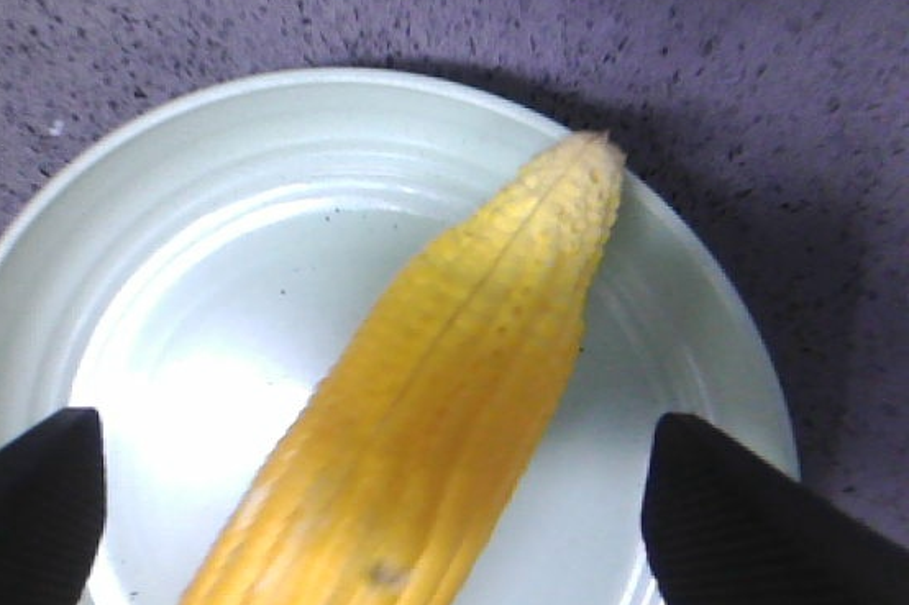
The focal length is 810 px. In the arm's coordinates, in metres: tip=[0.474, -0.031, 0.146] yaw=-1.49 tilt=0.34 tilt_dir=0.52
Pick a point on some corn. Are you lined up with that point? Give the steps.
Corn: pixel (338, 564)
Where the gripper would land: (399, 440)
Error right in the image ~ -0.010 m
Error up in the image ~ -0.021 m
Image right, in the arm's axes = (cos(yaw), sin(yaw)) = (cos(-1.49), sin(-1.49)) = (0.081, -0.997)
Image up, in the arm's axes = (-sin(yaw), cos(yaw)) = (0.997, 0.081)
Move = error right * image right + error up * image up = -0.010 * (0.081, -0.997) + (-0.021) * (0.997, 0.081) = (-0.022, 0.008) m
New position = tip + move = (0.474, -0.031) + (-0.022, 0.008) = (0.452, -0.023) m
Distance to move = sqrt((-0.022)**2 + 0.008**2) = 0.023 m
Lined up (within 0.02 m)? 0.023 >= 0.02, so no
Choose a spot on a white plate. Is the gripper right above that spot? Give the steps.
White plate: pixel (189, 276)
Where the gripper would land: (399, 440)
Error right in the image ~ -0.060 m
Error up in the image ~ 0.022 m
Image right, in the arm's axes = (cos(yaw), sin(yaw)) = (cos(-1.49), sin(-1.49)) = (0.081, -0.997)
Image up, in the arm's axes = (-sin(yaw), cos(yaw)) = (0.997, 0.081)
Move = error right * image right + error up * image up = -0.060 * (0.081, -0.997) + 0.022 * (0.997, 0.081) = (0.017, 0.062) m
New position = tip + move = (0.474, -0.031) + (0.017, 0.062) = (0.491, 0.031) m
Distance to move = sqrt(0.017**2 + 0.062**2) = 0.064 m
Lined up (within 0.02 m)? 0.064 >= 0.02, so no
